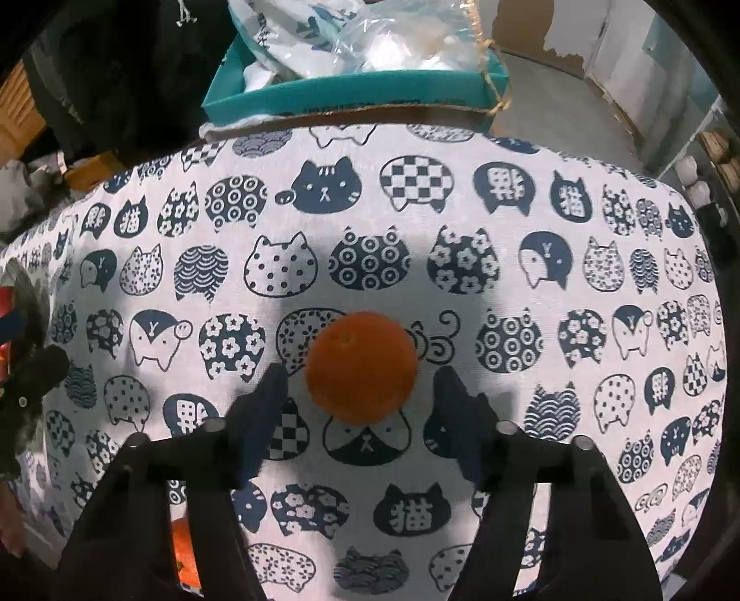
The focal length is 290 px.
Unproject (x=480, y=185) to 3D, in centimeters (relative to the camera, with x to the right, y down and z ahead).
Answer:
(7.0, -6.4, 14.2)

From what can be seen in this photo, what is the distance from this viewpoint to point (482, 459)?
6.7cm

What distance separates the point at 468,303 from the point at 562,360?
0.219 feet

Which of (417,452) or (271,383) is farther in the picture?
(417,452)

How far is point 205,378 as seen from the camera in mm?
136

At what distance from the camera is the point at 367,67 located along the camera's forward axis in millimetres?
240

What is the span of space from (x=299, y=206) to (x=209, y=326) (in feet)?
0.27

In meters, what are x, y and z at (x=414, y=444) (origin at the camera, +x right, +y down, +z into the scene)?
(0.028, 0.071, 0.125)

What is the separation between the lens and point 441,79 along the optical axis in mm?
222

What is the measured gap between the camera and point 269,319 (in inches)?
5.67

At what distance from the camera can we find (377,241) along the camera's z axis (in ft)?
0.48

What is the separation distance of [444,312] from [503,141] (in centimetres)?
11.5

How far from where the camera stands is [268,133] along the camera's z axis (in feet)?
0.51

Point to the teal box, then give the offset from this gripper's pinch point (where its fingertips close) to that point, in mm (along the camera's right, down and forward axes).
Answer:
[352,93], offset (-7, -250, 110)

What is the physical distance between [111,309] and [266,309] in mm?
122

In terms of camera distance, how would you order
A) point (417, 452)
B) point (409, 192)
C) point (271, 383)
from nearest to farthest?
point (271, 383)
point (417, 452)
point (409, 192)

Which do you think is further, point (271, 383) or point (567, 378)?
point (567, 378)

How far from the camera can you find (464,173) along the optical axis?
14.3 centimetres
